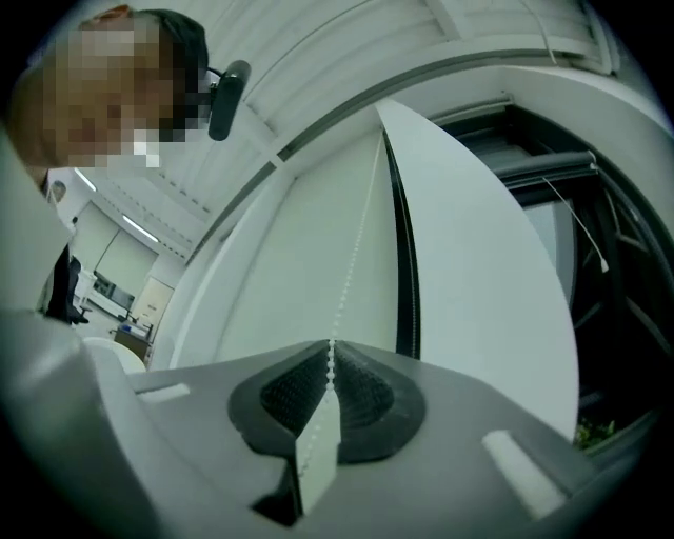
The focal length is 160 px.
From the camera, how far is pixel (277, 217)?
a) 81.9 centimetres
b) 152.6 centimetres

a) 81.9 centimetres

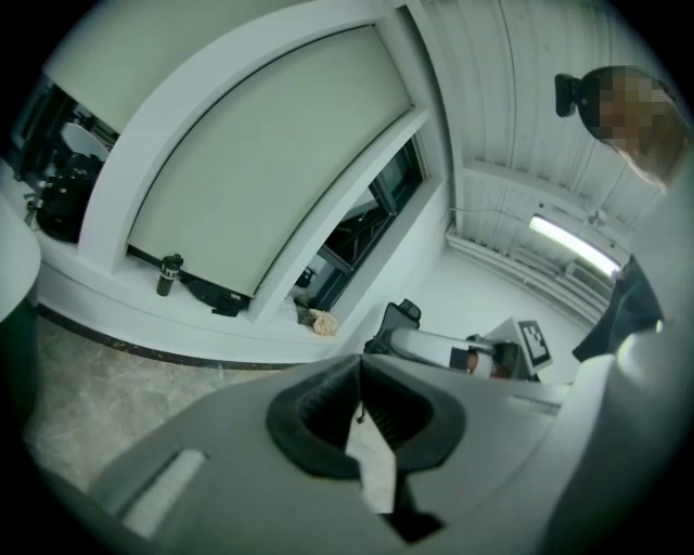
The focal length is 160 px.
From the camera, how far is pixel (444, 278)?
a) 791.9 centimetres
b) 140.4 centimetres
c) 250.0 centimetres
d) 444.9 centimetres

c) 250.0 centimetres

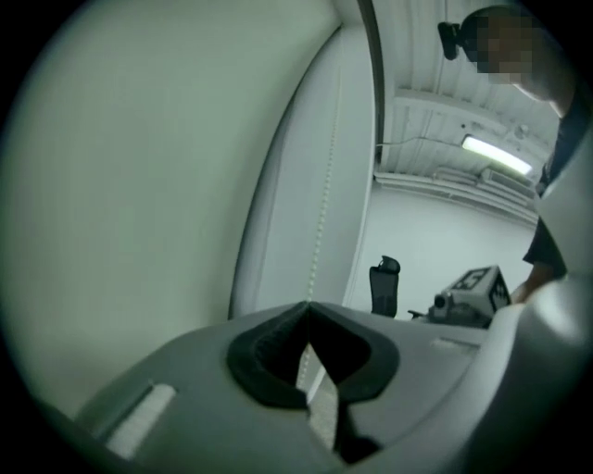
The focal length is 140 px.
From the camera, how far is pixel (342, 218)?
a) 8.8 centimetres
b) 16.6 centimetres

b) 16.6 centimetres

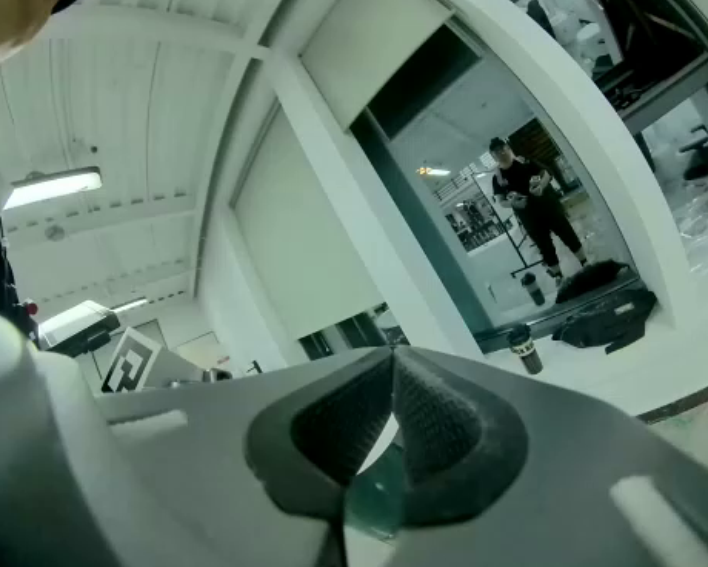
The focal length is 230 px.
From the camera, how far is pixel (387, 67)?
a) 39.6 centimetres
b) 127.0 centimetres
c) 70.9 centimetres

c) 70.9 centimetres

